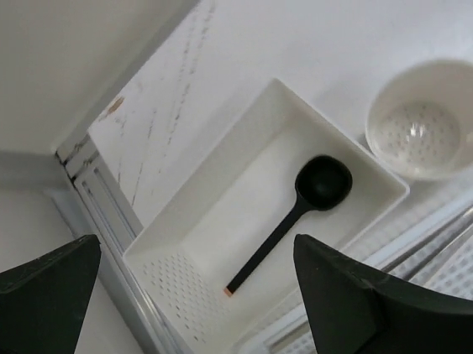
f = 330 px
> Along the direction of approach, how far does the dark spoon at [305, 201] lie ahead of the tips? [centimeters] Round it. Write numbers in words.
eleven centimetres
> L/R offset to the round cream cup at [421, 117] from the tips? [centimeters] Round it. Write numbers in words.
nineteen centimetres to the right
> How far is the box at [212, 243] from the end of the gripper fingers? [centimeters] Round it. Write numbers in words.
twenty-one centimetres
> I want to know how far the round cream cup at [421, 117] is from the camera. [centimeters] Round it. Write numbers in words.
twenty-seven centimetres
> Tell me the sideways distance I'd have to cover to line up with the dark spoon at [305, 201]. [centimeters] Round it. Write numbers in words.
nine centimetres to the right
